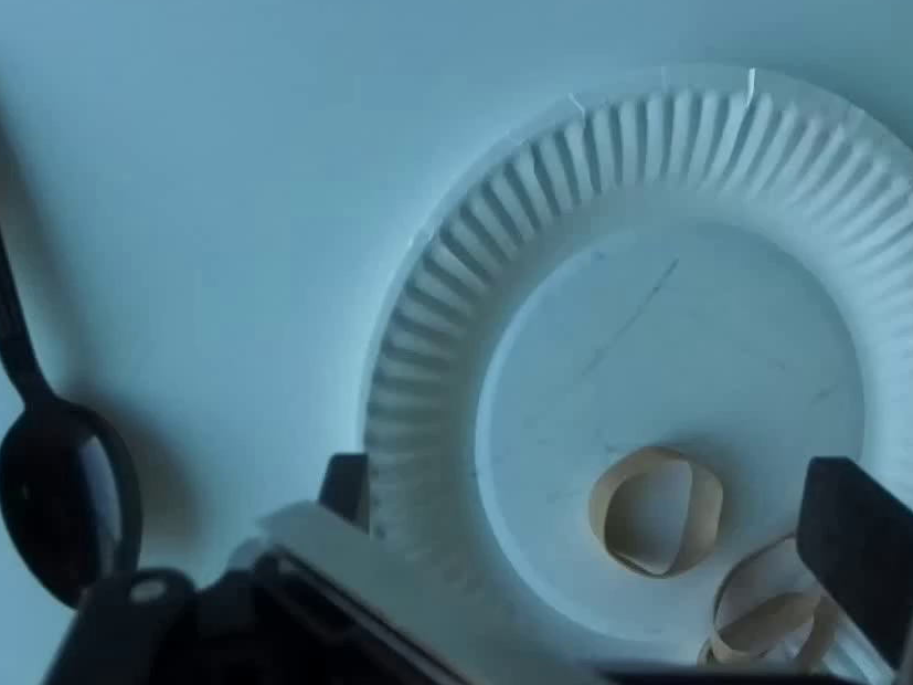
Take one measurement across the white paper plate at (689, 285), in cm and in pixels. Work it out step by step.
Real size ≈ 16.1 cm
Edges: (529, 126), (759, 545)
Size in the image = √((759 − 529)² + (545 − 126)²) = 478 px
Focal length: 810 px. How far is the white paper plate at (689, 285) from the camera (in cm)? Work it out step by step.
Distance = focal length × real size ÷ size in the image = 810 × 16.1 ÷ 478 = 27.3 cm
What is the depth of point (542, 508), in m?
0.261
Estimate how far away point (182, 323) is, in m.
0.231
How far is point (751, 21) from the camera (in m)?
0.261
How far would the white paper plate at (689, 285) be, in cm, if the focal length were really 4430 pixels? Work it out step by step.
Distance = focal length × real size ÷ size in the image = 4430 × 16.1 ÷ 478 = 149.2 cm
